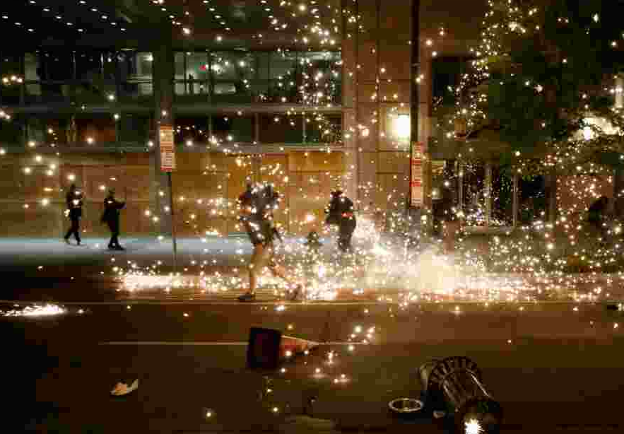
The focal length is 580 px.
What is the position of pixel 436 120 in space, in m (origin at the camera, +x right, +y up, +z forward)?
(3.72, 2.88, 17.48)

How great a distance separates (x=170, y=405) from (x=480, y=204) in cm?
1436

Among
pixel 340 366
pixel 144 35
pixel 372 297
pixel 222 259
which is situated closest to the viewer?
pixel 340 366

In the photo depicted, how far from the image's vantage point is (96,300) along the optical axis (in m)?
10.2

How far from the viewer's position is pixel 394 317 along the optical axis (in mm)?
8658

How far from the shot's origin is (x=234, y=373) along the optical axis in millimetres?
6238

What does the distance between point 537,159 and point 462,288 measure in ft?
13.3

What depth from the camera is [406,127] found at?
16.7m

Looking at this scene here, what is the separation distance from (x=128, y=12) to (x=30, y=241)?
24.6 feet

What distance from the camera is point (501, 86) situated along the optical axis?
1245cm

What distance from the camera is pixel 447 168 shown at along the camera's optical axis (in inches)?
704

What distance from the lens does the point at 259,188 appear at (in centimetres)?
975

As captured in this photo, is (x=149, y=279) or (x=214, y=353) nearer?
(x=214, y=353)

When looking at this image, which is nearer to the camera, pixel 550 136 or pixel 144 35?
pixel 550 136

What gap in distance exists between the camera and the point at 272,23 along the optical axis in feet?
56.5

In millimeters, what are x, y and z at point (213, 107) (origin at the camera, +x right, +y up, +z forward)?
(-3045, 3408, 18216)

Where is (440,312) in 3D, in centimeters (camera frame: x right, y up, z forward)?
(197, -146, 889)

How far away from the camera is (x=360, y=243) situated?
1609cm

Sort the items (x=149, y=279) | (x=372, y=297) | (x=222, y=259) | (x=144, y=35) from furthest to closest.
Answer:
(x=144, y=35) → (x=222, y=259) → (x=149, y=279) → (x=372, y=297)

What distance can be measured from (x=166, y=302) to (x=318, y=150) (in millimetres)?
9128

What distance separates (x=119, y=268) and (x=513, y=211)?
460 inches

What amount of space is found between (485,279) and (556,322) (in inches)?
117

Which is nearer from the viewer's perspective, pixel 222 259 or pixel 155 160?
pixel 222 259
